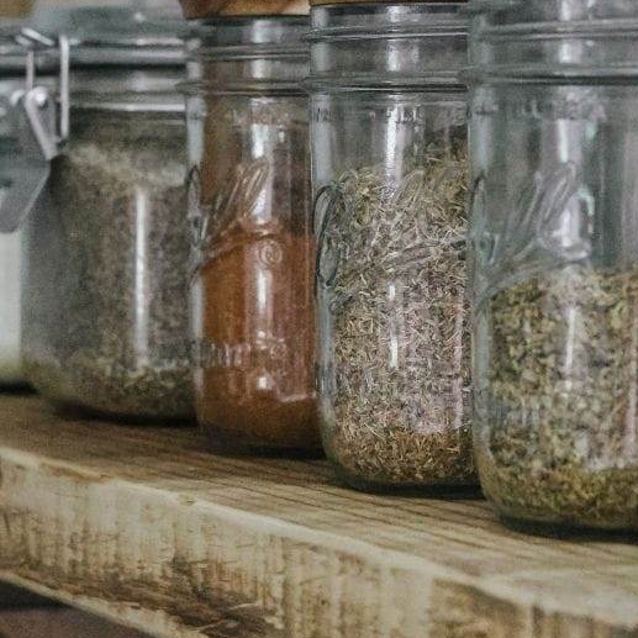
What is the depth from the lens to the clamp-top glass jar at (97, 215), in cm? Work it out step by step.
Opposite edges: (107, 9), (107, 416)
True size parallel to the image plane ≈ 14.7 cm
Apparent size = 416 - 9 = 407 px
Focal length ≈ 3450 px
Distance = focal length · true size / apparent size = 3450 · 14.7 / 407 = 124.6 cm
